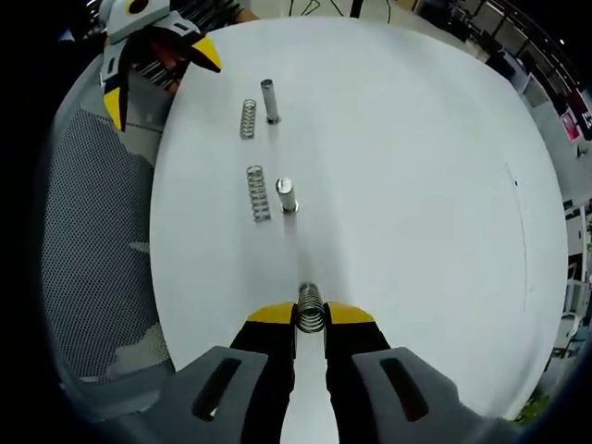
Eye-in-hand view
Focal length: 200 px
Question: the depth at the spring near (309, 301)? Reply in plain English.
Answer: The camera sees the spring near (309, 301) at a depth of 12.0 cm.

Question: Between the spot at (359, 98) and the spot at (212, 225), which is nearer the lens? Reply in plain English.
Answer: In the depth comparison of the spot at (212, 225) and the spot at (359, 98), the closer one is the spot at (212, 225).

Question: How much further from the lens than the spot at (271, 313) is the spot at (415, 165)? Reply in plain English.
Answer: Subtracting the depth of the spot at (271, 313) from that of the spot at (415, 165) gives 9.3 cm.

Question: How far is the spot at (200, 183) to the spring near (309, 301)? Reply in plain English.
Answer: The distance separating the spot at (200, 183) and the spring near (309, 301) is roughly 16.1 cm.

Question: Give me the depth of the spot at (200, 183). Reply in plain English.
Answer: The spot at (200, 183) has a depth from the camera of 18.8 cm.

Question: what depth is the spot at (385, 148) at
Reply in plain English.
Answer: Relative to the camera, the spot at (385, 148) sits at a depth of 19.5 cm.

